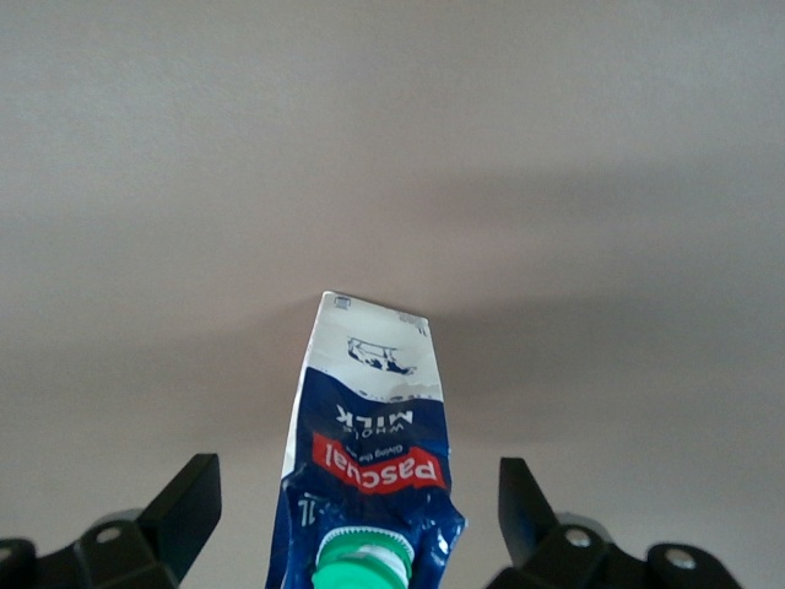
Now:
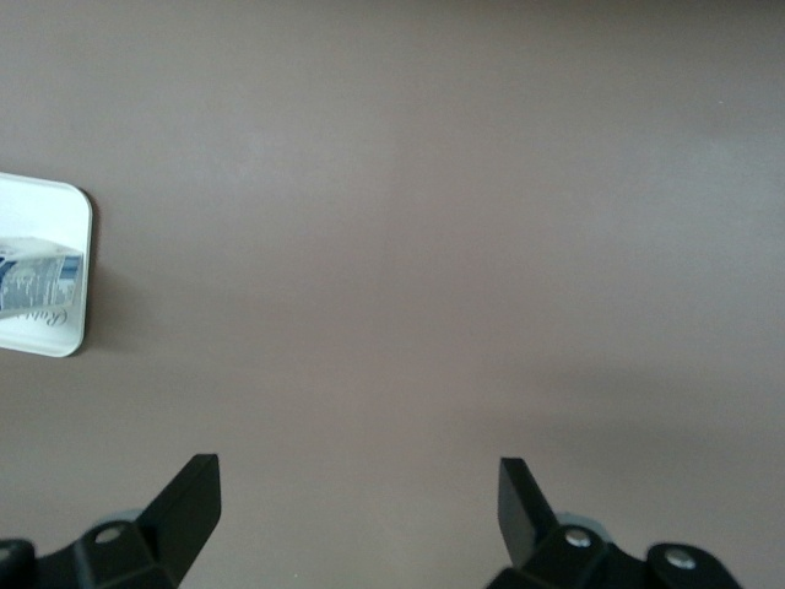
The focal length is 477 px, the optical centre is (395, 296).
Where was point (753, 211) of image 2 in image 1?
out of view
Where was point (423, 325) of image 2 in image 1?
[457, 423]
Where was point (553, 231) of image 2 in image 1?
[657, 242]
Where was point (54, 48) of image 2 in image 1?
out of view
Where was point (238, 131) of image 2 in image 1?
[55, 163]
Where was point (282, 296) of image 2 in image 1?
[221, 420]
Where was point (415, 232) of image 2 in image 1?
[420, 285]
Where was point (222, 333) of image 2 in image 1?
[142, 487]
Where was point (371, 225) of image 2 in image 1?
[341, 287]
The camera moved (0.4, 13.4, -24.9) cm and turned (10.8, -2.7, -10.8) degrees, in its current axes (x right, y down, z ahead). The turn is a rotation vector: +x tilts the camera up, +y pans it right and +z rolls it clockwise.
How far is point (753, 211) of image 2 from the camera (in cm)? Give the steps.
Match in image 1: out of view, so can't triangulate
Depth ≈ 53.8 cm
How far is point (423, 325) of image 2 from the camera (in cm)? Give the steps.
Match in image 1: (457, 423)
Lens distortion: small
Corrected for the turn = (457, 423) rotated by (-10.8, 2.7, 10.8) degrees = (450, 539)
Disparity in y = 539 − 325 = 214 px
Pixels from centre = 539 − 296 = 243 px
Depth = (focal length × move down − pixels from centre × move ahead) ÷ disparity = (477 × 13.4 − 243 × (-24.9)) ÷ 214 = (6391.8 − (-6050.7)) ÷ 214 = 12442.5 ÷ 214 = 58.1 cm
